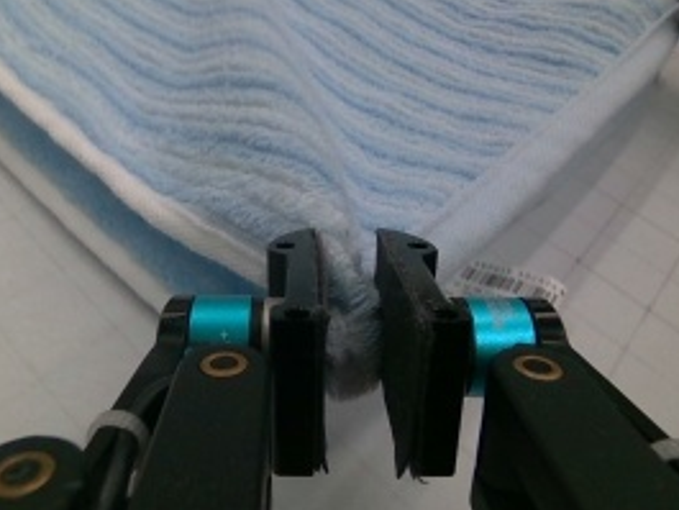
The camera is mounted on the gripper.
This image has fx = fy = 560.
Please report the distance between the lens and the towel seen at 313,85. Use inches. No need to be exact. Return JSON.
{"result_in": 8}
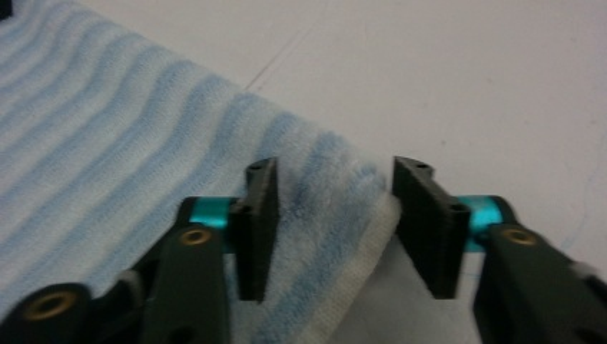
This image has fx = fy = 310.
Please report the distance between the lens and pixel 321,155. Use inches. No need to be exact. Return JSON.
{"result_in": 3}
